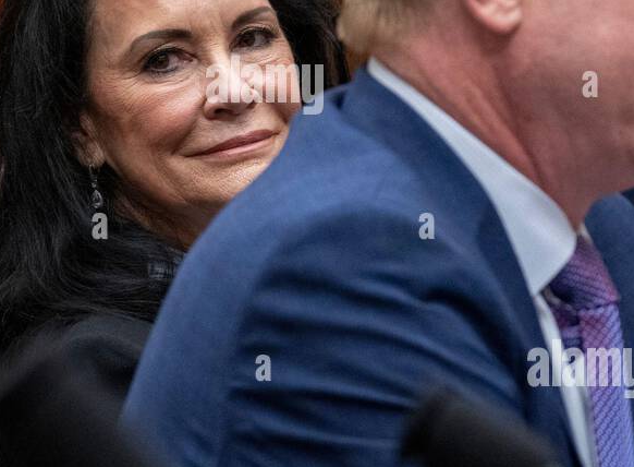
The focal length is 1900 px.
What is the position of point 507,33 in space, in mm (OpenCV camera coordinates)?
(131, -137, 1302)

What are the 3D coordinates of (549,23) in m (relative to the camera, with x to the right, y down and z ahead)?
(0.16, -0.14, 1.30)

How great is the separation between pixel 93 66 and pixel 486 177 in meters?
0.85

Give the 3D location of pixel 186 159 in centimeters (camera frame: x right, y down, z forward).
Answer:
(-14, -8, 206)

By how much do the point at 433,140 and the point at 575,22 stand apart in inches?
5.0

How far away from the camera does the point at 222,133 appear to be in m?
2.07

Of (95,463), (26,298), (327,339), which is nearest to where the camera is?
(95,463)

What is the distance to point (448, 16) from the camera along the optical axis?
1323 mm

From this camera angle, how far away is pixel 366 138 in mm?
1299

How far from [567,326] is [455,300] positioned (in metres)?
0.14

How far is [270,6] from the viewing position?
213 centimetres

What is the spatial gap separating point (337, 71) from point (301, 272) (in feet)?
3.62

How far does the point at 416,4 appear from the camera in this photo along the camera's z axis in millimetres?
1343

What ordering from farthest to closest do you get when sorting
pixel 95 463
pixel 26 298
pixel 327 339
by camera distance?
pixel 26 298, pixel 327 339, pixel 95 463

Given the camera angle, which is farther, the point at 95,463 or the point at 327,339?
the point at 327,339

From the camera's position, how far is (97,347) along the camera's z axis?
1.68m

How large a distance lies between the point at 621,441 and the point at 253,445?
0.27 metres

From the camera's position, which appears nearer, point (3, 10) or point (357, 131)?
point (357, 131)

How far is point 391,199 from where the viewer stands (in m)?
1.22

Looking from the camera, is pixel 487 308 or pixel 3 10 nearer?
pixel 487 308

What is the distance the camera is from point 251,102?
2.08m

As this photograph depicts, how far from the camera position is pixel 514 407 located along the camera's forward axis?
1227 mm

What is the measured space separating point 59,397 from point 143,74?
44.8 inches
